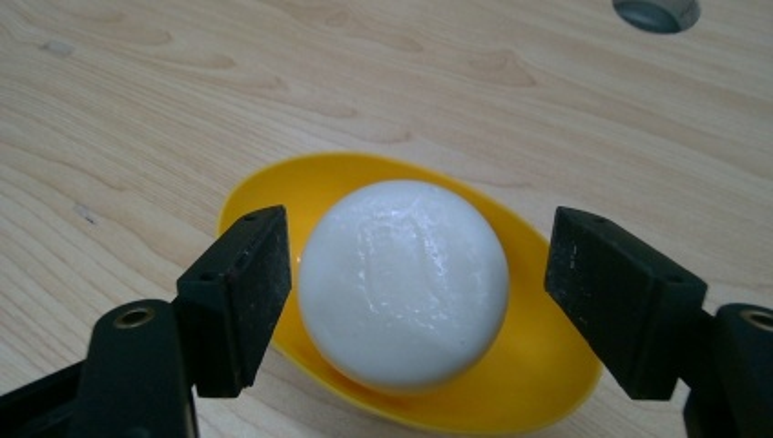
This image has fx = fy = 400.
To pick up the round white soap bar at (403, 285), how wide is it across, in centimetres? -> 6.1
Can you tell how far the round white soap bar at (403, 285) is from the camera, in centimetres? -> 11.4
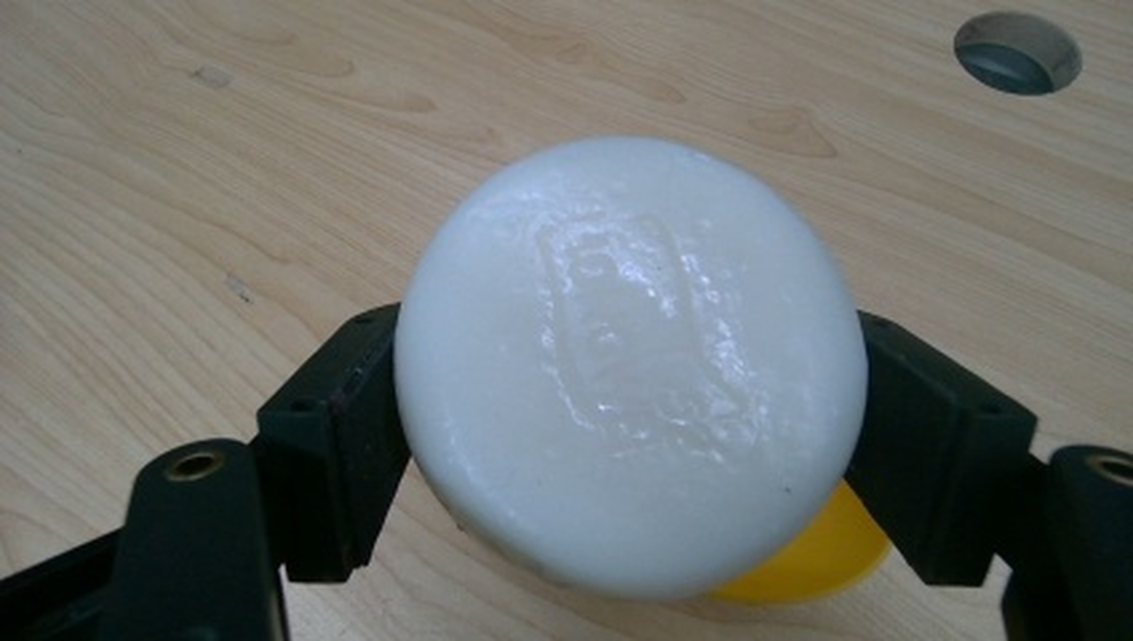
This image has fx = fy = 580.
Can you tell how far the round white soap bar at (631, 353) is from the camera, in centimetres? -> 7.3
